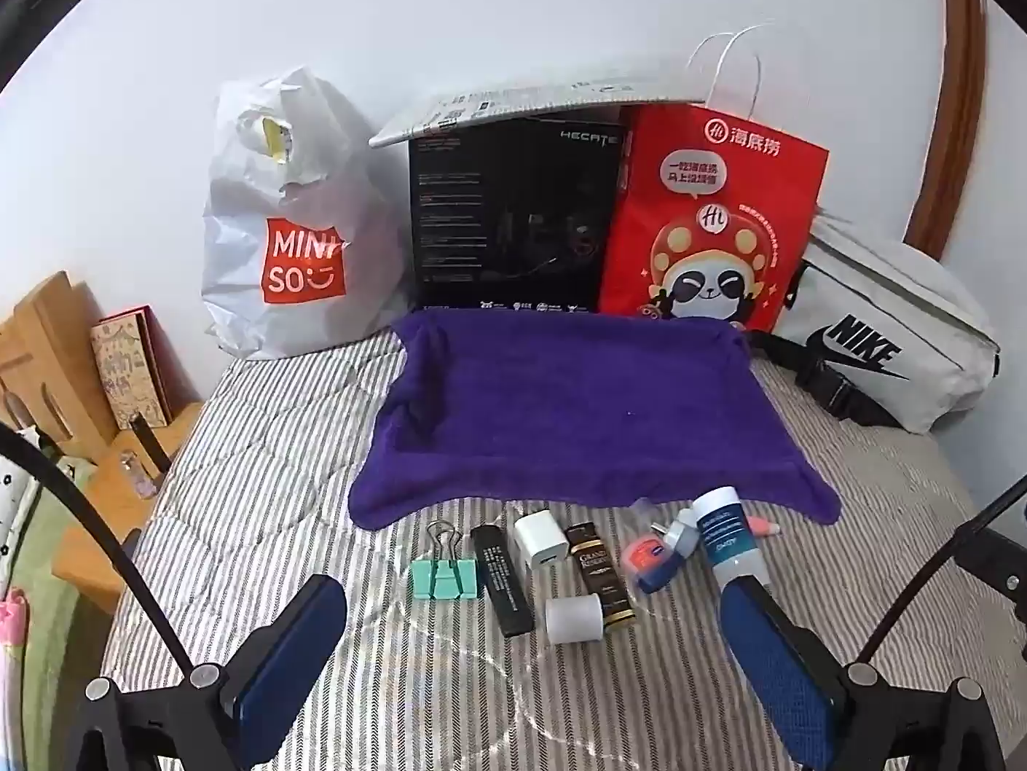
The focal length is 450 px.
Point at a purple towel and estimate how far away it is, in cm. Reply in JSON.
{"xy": [592, 409], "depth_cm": 40.1}
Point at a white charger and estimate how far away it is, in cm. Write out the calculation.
Pixel: (540, 535)
Edge pixels: (528, 515), (552, 561)
Size in the image = √((552 − 528)² + (561 − 515)²) = 52 px
Physical size ≈ 3.5 cm
Depth = focal length × physical size ÷ size in the image = 450 × 3.5 ÷ 52 = 30.3 cm
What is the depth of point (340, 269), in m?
0.362
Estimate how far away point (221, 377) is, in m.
0.416
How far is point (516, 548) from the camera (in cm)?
30.6
